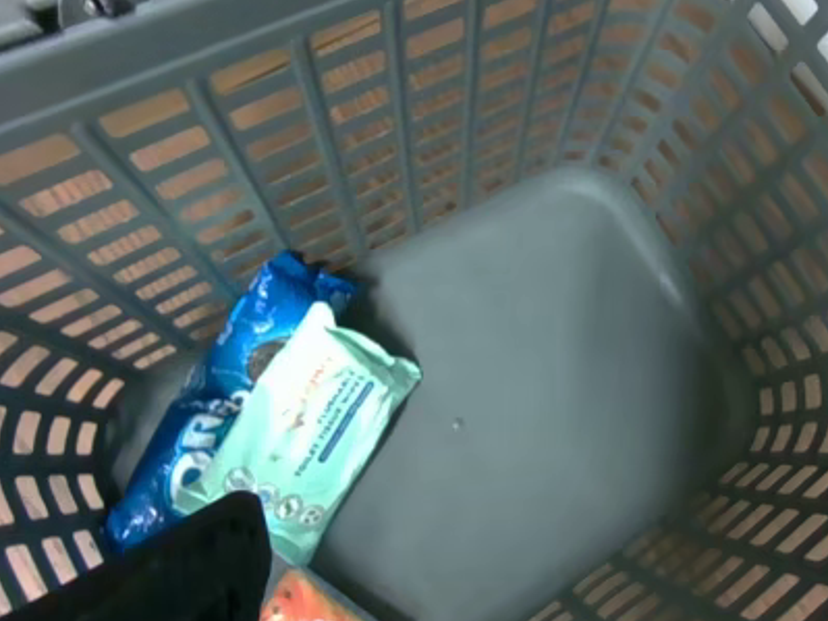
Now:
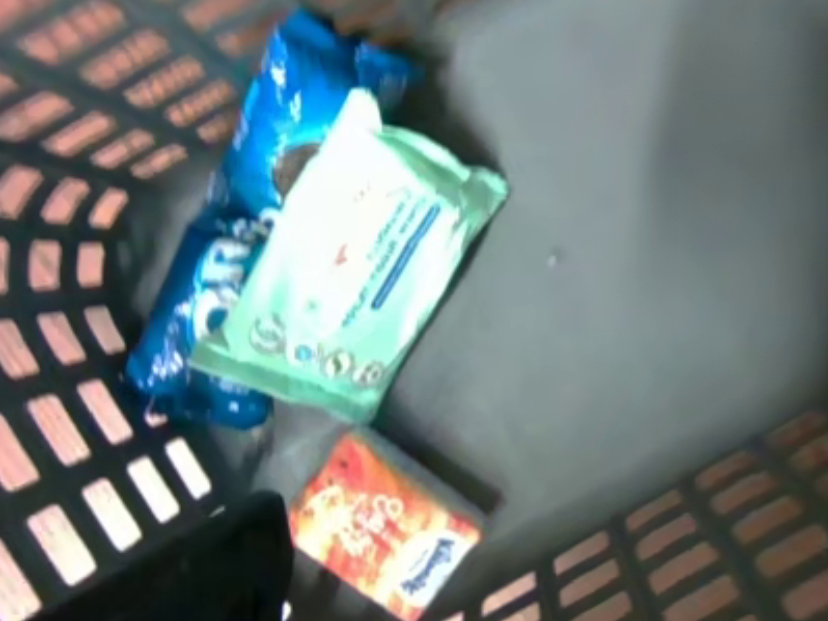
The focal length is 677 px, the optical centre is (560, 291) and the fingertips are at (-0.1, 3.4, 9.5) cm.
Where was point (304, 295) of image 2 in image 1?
[268, 451]
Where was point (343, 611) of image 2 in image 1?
out of view
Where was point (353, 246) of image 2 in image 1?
[308, 413]
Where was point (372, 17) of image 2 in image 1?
[329, 255]
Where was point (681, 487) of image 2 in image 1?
[561, 598]
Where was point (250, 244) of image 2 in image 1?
[223, 416]
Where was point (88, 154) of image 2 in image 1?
[113, 350]
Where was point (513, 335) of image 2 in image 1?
[425, 484]
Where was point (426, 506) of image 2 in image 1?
out of view
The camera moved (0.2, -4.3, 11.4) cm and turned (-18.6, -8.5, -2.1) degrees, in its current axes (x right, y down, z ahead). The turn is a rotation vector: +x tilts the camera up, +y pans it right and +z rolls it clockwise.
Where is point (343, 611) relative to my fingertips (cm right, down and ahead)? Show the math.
In image 1: out of view, so can't triangulate
Estimated depth ≈ 30.5 cm
Right of the camera ≈ -9.9 cm
Down from the camera ≈ 14.6 cm
From the fingertips = (right, down, depth) − fingertips = (-9.9, 14.6, 30.5) − (-0.1, 3.4, 9.5) = (-9.8, 11.2, 21.0) cm
Would the fingertips close on that exact spot? no
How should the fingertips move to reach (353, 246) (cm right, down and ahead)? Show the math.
In image 1: (308, 413)
Lens distortion: small
Corrected for the turn = (308, 413) rotated by (18.6, 8.5, 2.1) degrees = (418, 183)
Shift in x = 418 − 353 = 65 px
Pixels from centre = 418 − 560 = -142 px
Depth = (focal length × move right − pixels from centre × move ahead) / shift = (677 × 0.2 − (-142) × 11.4) / 65 = (135.4 − (-1618.8)) / 65 = 1754.2 / 65 = 27.0 cm
Right of the camera = (x − centre x) × depth / focal length = (353 − 560) × 27.0 / 677 = -8.3 cm
Down from the camera = (y − centre y) × depth / focal length = (246 − 291) × 27.0 / 677 = -1.8 cm
From the fingertips = (right, down, depth) − fingertips = (-8.3, -1.8, 27.0) − (-0.1, 3.4, 9.5) = (-8.2, -5.2, 17.5) cm
Would the fingertips close on that exact spot? no
